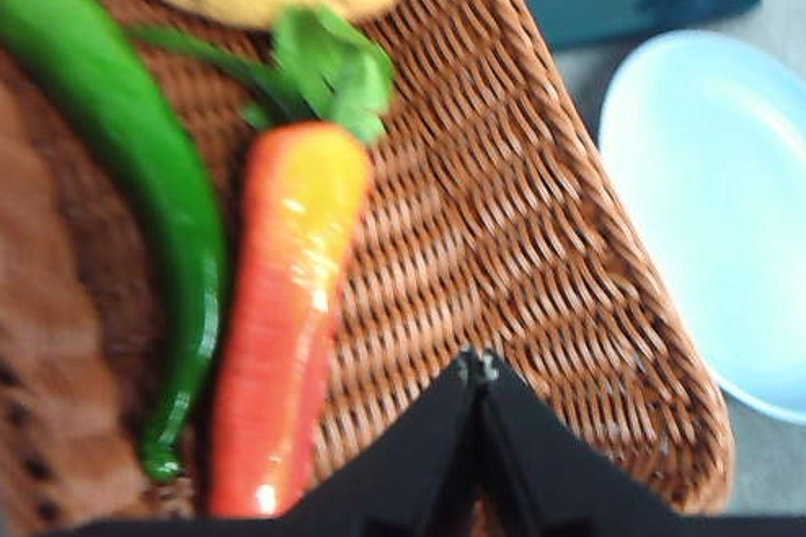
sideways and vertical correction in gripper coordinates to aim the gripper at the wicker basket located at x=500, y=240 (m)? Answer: Right: 0.009 metres, down: 0.033 metres.
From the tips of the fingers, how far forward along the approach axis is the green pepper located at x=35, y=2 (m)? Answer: 0.108 metres.
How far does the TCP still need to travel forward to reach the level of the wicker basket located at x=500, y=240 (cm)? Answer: 14.7 centimetres.
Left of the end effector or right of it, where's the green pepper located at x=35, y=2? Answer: Left.
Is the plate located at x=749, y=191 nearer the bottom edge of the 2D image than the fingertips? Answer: No.
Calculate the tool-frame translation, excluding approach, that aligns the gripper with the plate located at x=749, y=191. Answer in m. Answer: Right: 0.148 metres, down: 0.053 metres.
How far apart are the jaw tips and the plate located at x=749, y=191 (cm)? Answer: 31.1 centimetres.
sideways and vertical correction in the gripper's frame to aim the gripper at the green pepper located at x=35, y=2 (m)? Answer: Left: 0.127 metres, up: 0.057 metres.
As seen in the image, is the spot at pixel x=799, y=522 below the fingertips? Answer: Yes.
